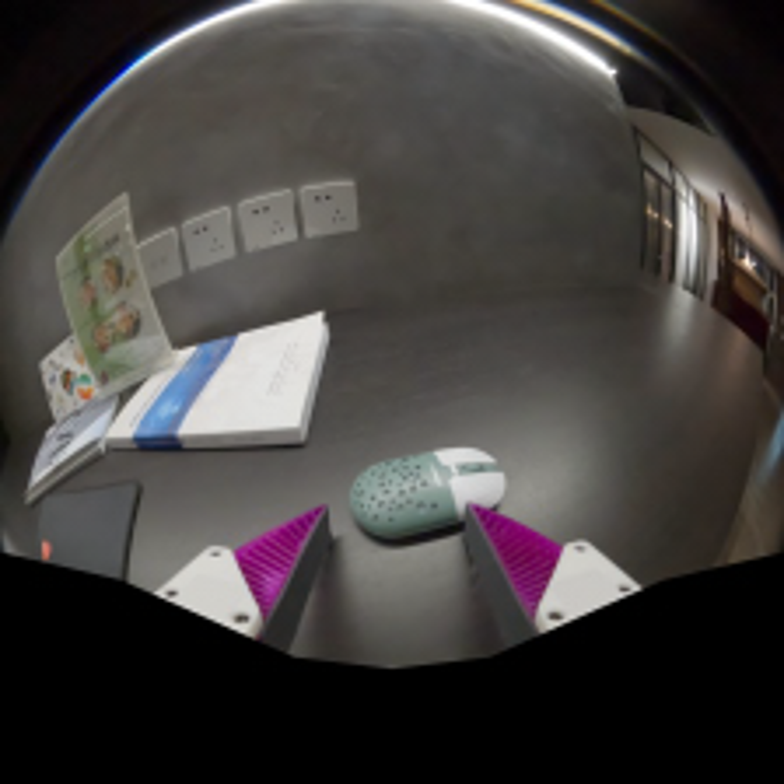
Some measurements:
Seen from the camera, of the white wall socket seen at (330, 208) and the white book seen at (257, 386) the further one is the white wall socket.
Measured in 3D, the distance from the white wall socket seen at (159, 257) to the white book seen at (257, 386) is 328 mm.
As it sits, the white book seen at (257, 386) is 36 mm tall.
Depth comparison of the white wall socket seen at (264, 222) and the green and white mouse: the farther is the white wall socket.
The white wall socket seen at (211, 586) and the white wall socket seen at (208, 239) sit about 495 mm from each other.
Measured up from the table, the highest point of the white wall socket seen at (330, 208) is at 228 mm.
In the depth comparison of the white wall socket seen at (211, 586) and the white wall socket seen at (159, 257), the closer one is the white wall socket seen at (211, 586).
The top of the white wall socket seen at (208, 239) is 225 mm above the table.
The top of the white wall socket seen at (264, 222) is 223 mm above the table.
